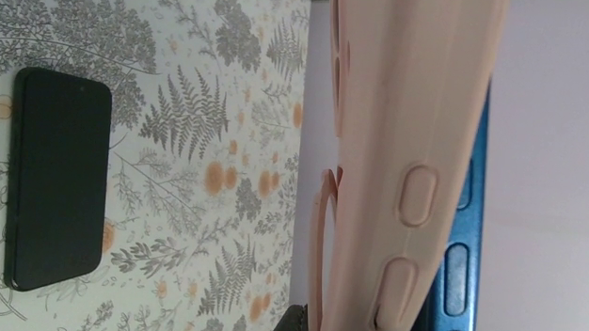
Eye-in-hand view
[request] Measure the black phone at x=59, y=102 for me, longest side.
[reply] 14.6 centimeters
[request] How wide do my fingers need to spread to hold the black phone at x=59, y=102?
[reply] 6.8 centimeters
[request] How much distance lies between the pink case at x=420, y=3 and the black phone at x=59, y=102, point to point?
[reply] 30.2 centimeters
